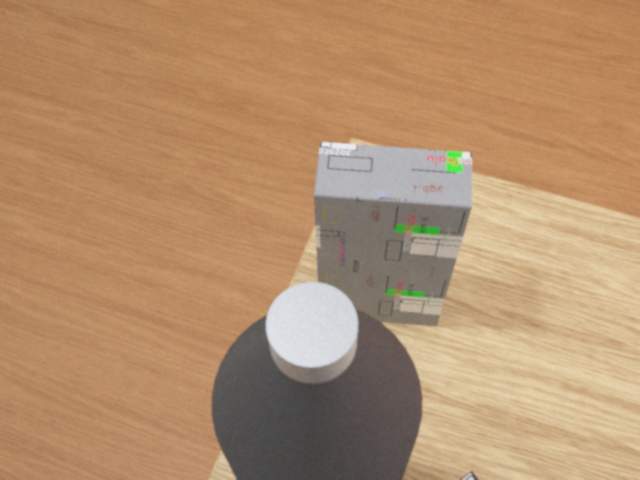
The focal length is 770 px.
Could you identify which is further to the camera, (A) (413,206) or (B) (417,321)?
(B) (417,321)

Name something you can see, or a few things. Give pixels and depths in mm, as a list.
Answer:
- box (391,226): 464 mm

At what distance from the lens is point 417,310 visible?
56.6 cm

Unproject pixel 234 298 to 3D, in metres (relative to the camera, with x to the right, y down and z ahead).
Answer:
(-0.176, 0.120, 1.587)

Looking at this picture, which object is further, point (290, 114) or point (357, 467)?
point (290, 114)

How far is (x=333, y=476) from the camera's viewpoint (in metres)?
0.290

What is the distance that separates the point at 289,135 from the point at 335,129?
108mm

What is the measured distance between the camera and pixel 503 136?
177.8cm

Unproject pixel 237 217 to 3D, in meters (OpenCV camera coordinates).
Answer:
(-0.180, -0.049, 1.683)

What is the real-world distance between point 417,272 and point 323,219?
86mm

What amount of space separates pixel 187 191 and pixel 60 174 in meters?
0.297

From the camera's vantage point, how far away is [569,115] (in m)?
1.805

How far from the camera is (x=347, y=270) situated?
52.1 cm

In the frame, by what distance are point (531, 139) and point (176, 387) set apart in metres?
0.964

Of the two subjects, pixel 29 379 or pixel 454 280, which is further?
pixel 29 379

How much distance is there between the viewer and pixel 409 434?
30.7 centimetres

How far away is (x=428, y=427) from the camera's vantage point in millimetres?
551

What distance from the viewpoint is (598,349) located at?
577mm
